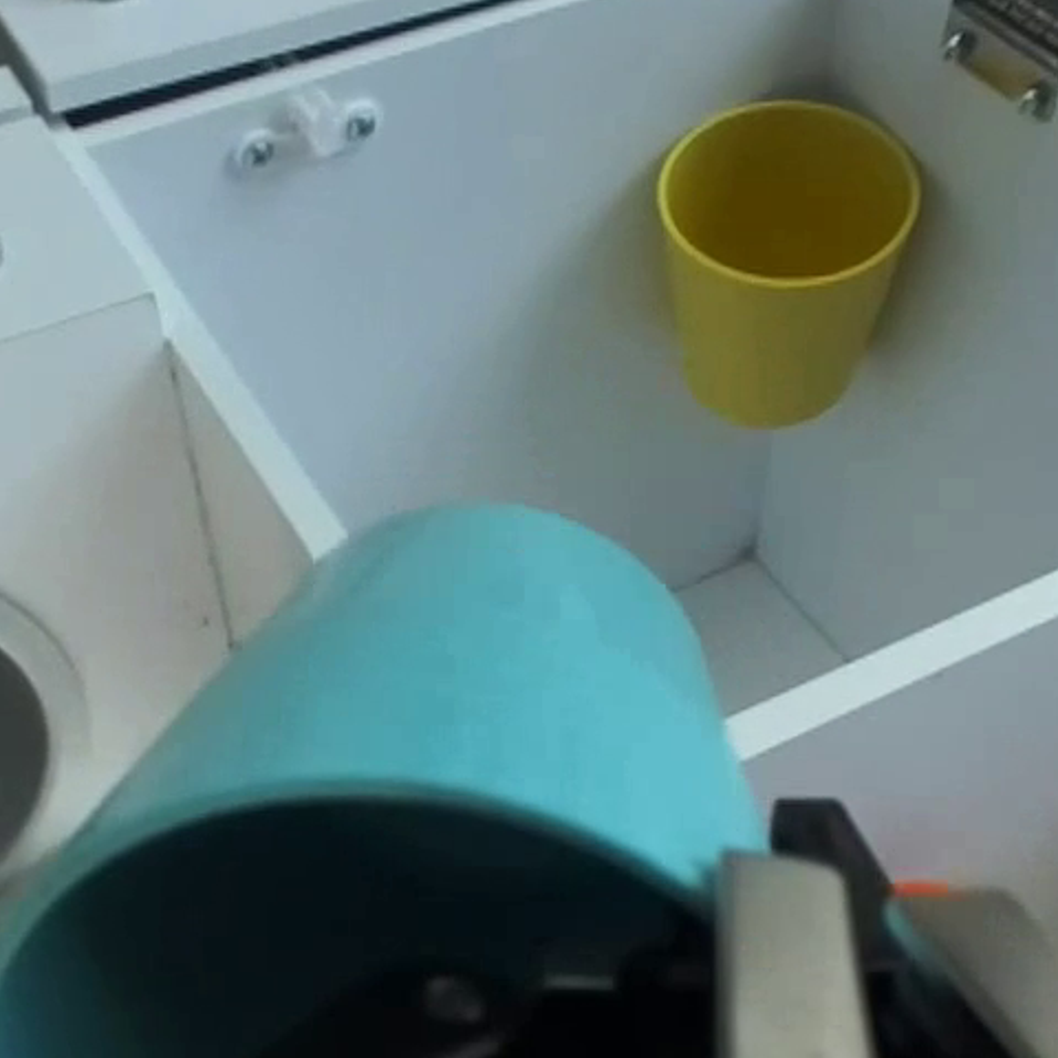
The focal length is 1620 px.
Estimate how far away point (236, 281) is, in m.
0.463
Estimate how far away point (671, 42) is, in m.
0.478
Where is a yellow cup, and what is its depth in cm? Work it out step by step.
Location: (792, 184)
Opposite edges: (777, 103), (819, 413)
Size in the image = √((819 − 777)² + (413 − 103)²) = 313 px
Physical size ≈ 9.9 cm
Distance = focal length × physical size ÷ size in the image = 1620 × 9.9 ÷ 313 = 51.2 cm
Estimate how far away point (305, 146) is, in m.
0.443
